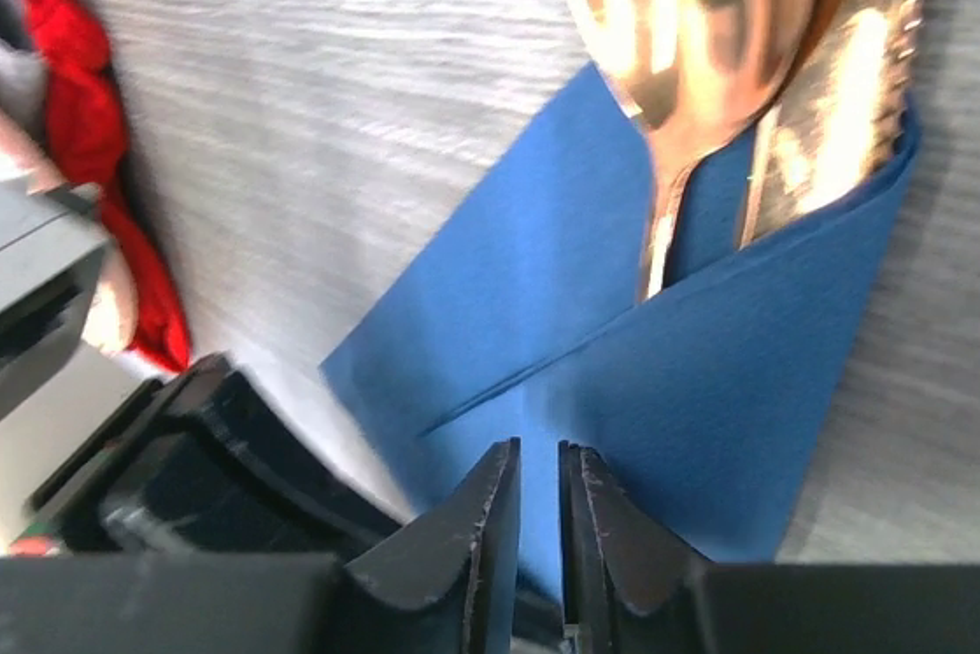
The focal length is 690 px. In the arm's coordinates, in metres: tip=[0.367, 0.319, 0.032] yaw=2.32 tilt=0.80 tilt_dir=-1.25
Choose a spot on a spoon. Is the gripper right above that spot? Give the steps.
Spoon: at (693, 37)
Spot straight below the gripper: (583, 431)
Offset right in the picture ≈ 0.029 m
Offset up in the picture ≈ 0.086 m
Picture right, in the arm's axes = (cos(yaw), sin(yaw)) = (cos(2.32), sin(2.32)) = (-0.681, 0.732)
Picture up, in the arm's axes = (-sin(yaw), cos(yaw)) = (-0.732, -0.681)
Move = offset right × picture right + offset up × picture up = 0.029 × (-0.681, 0.732) + 0.086 × (-0.732, -0.681) = (-0.083, -0.037) m
Goal = tip + move = (0.367, 0.319) + (-0.083, -0.037) = (0.284, 0.282) m
Distance to move = √((-0.083)² + (-0.037)²) = 0.091 m
Lined up (within 0.02 m)? 0.091 ≥ 0.02, so no
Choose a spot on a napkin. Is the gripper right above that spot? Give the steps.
Napkin: at (512, 330)
Spot straight below the gripper: (583, 431)
Offset right in the picture ≈ -0.020 m
Offset up in the picture ≈ 0.020 m
Picture right, in the arm's axes = (cos(yaw), sin(yaw)) = (cos(2.32), sin(2.32)) = (-0.681, 0.732)
Picture up, in the arm's axes = (-sin(yaw), cos(yaw)) = (-0.732, -0.681)
Move = offset right × picture right + offset up × picture up = -0.020 × (-0.681, 0.732) + 0.020 × (-0.732, -0.681) = (-0.001, -0.028) m
Goal = tip + move = (0.367, 0.319) + (-0.001, -0.028) = (0.366, 0.291) m
Distance to move = √((-0.001)² + (-0.028)²) = 0.028 m
Lined up (within 0.02 m)? 0.028 ≥ 0.02, so no
